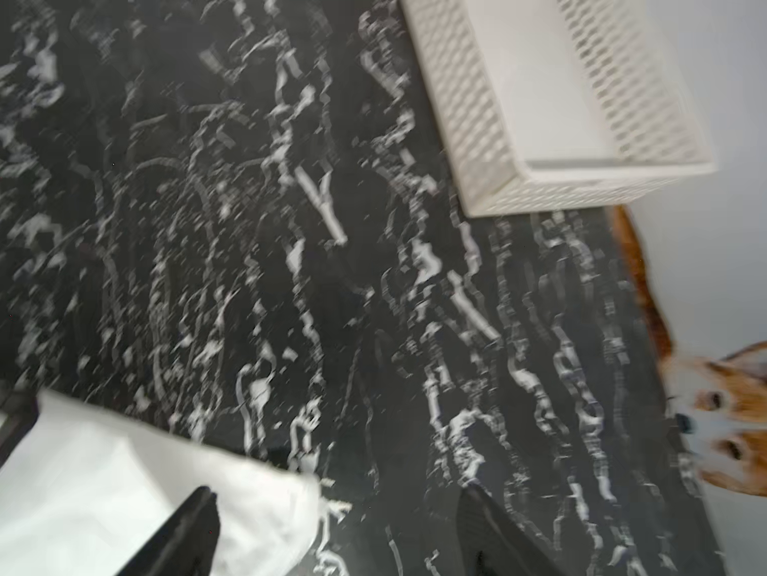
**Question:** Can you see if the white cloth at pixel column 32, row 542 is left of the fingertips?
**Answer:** Yes.

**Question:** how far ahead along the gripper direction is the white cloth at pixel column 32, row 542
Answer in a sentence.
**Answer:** The approach-axis offset between the TCP and the white cloth at pixel column 32, row 542 is 0.053 m.

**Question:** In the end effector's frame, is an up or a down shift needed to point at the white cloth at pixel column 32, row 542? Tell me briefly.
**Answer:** Move the gripper down.

